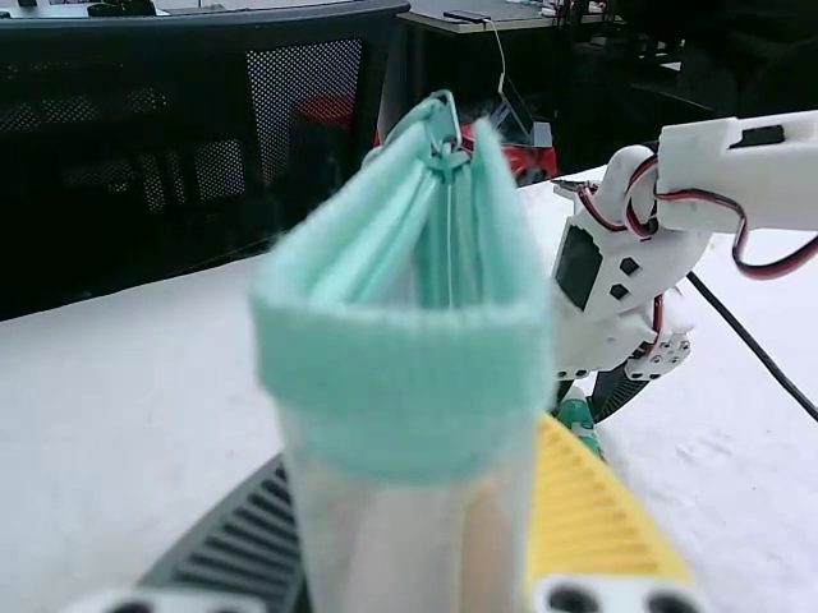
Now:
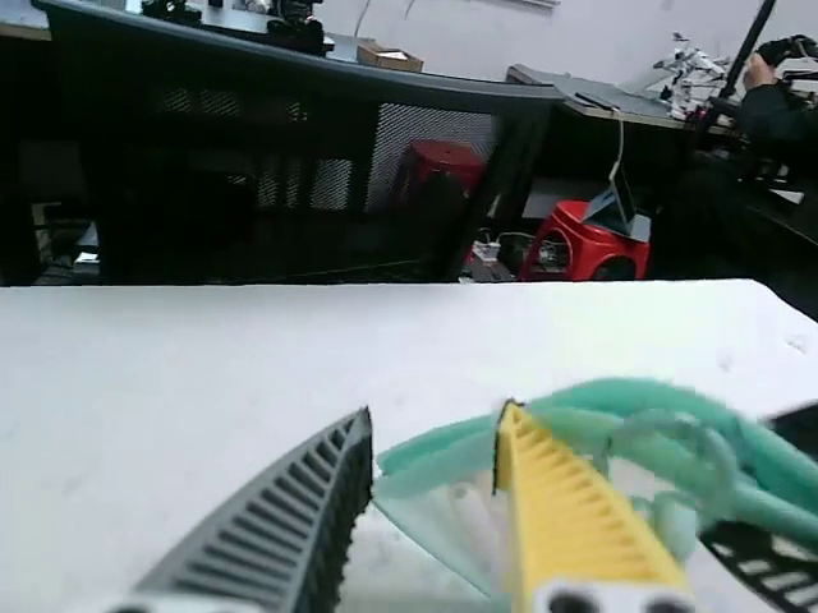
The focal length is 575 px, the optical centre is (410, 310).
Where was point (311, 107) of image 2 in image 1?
[169, 90]
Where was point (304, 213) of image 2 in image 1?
[204, 206]
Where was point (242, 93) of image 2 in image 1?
[89, 94]
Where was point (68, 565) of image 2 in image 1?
out of view
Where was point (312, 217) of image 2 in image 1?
[210, 206]
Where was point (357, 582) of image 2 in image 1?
hidden
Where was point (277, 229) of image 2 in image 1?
[178, 228]
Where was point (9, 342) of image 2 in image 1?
out of view
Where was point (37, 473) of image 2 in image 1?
out of view
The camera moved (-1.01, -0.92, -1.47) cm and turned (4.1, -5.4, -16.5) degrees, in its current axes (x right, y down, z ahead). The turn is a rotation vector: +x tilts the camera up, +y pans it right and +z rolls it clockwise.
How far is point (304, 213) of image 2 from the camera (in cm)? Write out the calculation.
In image 1: (204, 206)
Lens distortion: small
Corrected for the turn = (204, 206) rotated by (-4.1, 5.4, 16.5) degrees = (295, 205)
Parallax in x = 295 - 304 = -9 px, too small to triangulate
Depth by eye ≈ 66.4 cm
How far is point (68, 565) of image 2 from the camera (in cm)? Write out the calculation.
In image 1: out of view, so can't triangulate
Depth by eye ≈ 27.5 cm
